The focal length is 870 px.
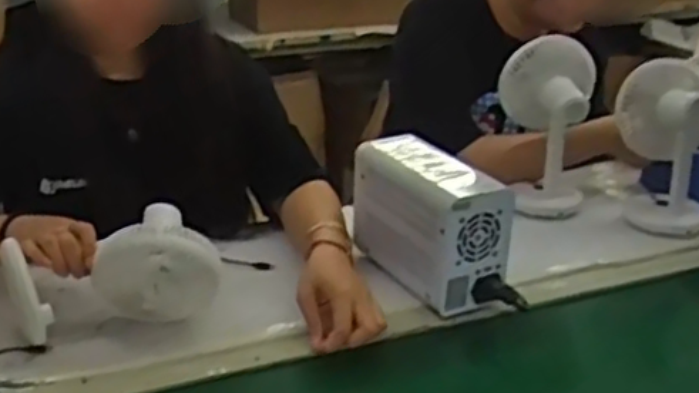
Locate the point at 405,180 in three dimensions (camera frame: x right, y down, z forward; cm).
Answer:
(6.4, -1.9, 100.8)

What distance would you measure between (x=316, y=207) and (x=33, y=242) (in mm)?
361

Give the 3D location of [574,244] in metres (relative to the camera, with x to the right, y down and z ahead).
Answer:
(0.323, 0.069, 1.260)

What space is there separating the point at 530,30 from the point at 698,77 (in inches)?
11.54

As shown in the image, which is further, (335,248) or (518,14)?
(518,14)

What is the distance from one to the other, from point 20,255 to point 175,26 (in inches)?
15.72

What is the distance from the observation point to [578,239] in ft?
4.128

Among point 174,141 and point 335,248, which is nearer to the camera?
point 335,248

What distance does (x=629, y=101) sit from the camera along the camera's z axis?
120.9 centimetres

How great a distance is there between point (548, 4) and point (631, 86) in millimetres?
283

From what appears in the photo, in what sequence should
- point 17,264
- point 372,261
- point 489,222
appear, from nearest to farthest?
point 17,264 → point 489,222 → point 372,261

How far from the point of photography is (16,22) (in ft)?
3.617

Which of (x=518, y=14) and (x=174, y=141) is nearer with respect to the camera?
(x=174, y=141)

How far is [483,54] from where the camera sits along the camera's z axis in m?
1.433

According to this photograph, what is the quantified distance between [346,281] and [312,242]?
10.1cm

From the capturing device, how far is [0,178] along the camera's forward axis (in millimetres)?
1151

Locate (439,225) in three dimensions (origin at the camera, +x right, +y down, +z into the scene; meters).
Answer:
(0.095, 0.031, 0.930)

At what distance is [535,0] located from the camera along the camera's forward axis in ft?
4.674

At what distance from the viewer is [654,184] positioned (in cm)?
126.1

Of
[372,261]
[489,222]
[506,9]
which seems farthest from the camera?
[506,9]

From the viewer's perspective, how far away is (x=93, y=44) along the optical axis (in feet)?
3.567

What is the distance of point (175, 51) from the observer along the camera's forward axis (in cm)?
113.7

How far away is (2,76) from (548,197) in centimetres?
77.8
